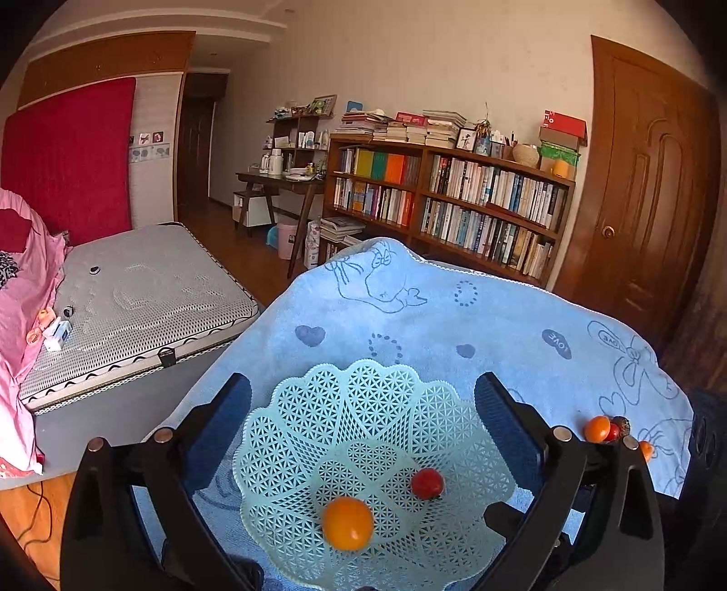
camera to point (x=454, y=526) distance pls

I'd estimate 6.4 in.

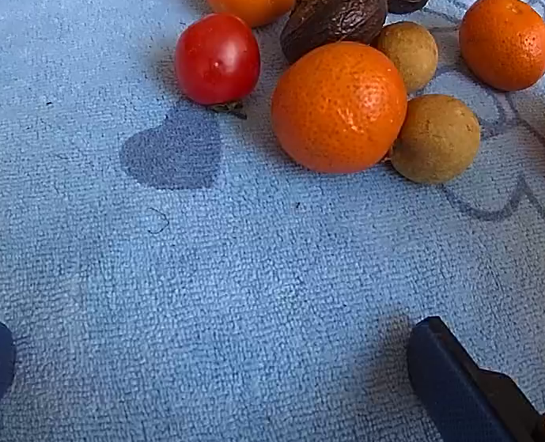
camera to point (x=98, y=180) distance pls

I'd estimate 5.2 in.

